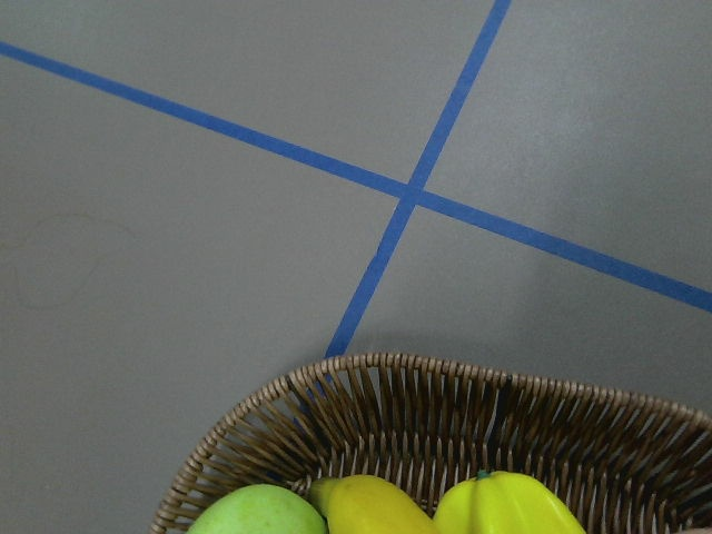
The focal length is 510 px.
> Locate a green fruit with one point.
257,513
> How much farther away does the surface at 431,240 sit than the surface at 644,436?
~7.4 centimetres.
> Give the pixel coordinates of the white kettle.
Not in this picture.
